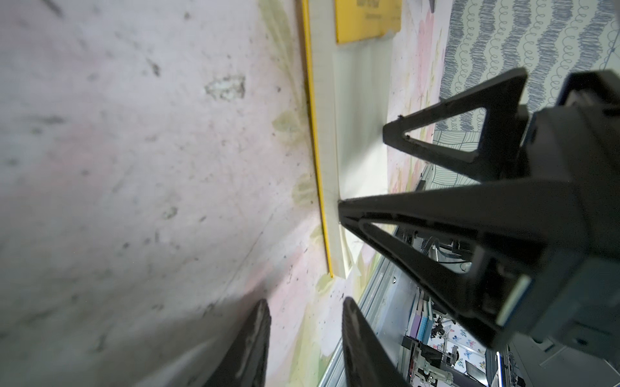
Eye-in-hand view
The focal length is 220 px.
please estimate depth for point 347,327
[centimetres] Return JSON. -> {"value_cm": 8.6}
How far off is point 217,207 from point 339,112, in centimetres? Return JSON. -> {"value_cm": 6.7}
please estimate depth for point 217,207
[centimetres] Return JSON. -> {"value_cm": 6.9}
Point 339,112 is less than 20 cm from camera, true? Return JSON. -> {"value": true}
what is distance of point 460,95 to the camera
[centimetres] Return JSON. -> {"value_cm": 13.3}
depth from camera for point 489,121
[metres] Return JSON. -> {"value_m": 0.130}
